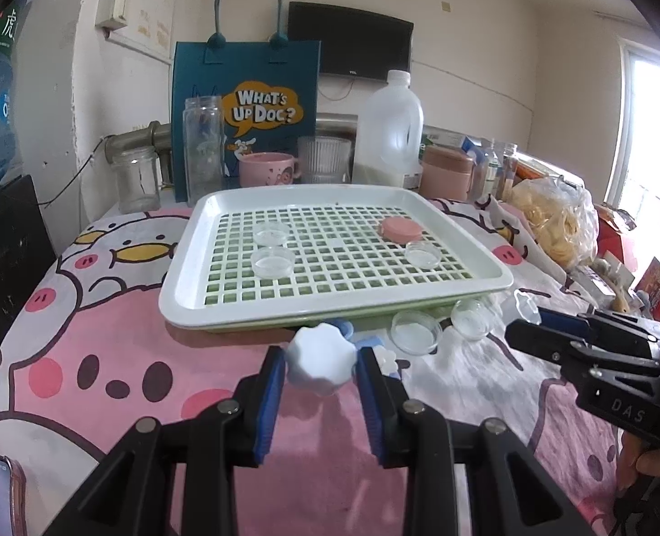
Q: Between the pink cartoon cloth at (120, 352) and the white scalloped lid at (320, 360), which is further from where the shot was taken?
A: The pink cartoon cloth lies farther out.
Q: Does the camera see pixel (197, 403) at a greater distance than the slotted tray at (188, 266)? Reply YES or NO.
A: NO
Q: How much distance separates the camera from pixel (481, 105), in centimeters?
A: 159.6 centimeters, roughly.
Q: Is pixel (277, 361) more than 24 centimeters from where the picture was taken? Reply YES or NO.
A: NO
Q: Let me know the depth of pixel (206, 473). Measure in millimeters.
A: Its depth is about 47 millimeters.
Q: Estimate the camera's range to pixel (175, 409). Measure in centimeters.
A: Close to 13.7 centimeters.
